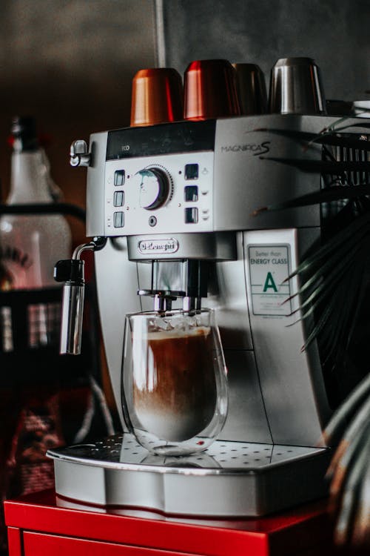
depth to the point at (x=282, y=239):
113.4 cm
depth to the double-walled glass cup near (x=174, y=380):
112.4 cm
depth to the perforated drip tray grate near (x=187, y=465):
111.5 cm
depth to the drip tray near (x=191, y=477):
109.3 cm
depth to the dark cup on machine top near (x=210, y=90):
117.0 cm
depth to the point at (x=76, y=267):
118.6 cm
